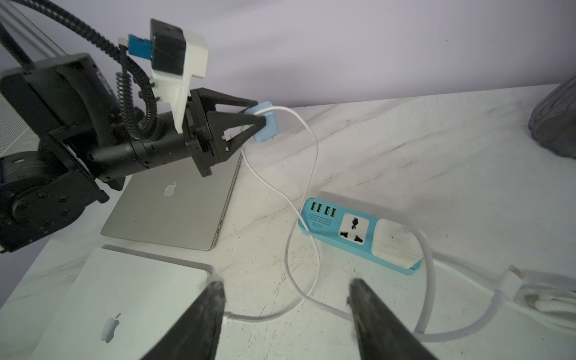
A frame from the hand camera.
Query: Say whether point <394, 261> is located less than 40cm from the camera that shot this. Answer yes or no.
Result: yes
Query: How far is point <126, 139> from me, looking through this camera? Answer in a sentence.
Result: The range from the camera to point <126, 139> is 22.7cm.
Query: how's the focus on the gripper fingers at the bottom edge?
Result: blurry, out of focus
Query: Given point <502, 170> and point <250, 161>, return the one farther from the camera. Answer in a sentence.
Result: Comparing point <502, 170> with point <250, 161>, the object at greater depth is point <250, 161>.
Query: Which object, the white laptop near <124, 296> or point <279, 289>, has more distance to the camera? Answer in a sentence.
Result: When the white laptop near <124, 296> and point <279, 289> are compared by camera distance, the farther is the white laptop near <124, 296>.
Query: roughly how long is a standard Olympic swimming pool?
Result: An Olympic swimming pool is 50 metres long.
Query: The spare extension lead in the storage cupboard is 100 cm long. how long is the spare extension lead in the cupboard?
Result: The spare extension lead is 100 cm long.
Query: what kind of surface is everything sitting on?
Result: white marble-look tabletop with grey veins
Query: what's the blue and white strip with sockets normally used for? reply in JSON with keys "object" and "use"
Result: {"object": "power strip", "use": "powering or charging several devices from one outlet"}
